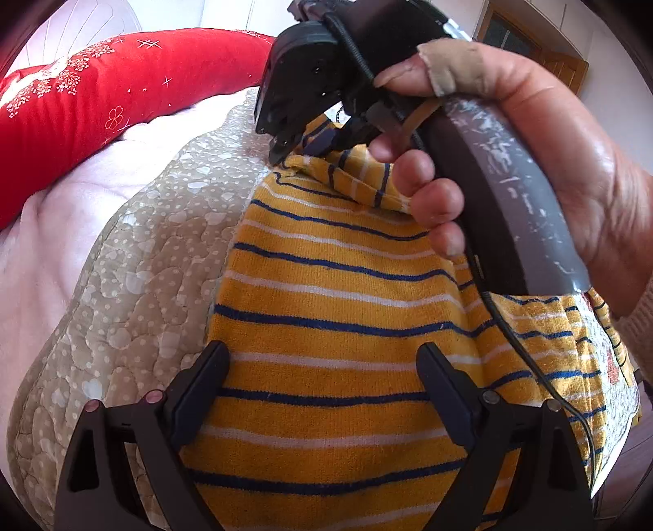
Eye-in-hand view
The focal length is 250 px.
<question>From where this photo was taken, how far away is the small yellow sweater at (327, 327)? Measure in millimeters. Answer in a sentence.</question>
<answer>From where the picture was taken, the small yellow sweater at (327, 327) is about 125 millimeters away.</answer>
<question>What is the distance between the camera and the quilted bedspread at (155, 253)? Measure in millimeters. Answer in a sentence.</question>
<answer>From the viewpoint of this photo, the quilted bedspread at (155, 253) is 130 millimeters away.</answer>
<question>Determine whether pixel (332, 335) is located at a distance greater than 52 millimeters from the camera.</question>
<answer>yes</answer>
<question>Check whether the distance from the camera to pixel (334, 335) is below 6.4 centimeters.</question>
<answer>no</answer>
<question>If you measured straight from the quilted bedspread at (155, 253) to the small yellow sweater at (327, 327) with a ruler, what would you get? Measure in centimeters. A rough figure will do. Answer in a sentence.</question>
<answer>The distance separating the quilted bedspread at (155, 253) and the small yellow sweater at (327, 327) is roughly 11 centimeters.</answer>
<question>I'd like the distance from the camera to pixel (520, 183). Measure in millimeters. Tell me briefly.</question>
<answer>Along the camera's viewing axis, pixel (520, 183) is 57 millimeters out.</answer>
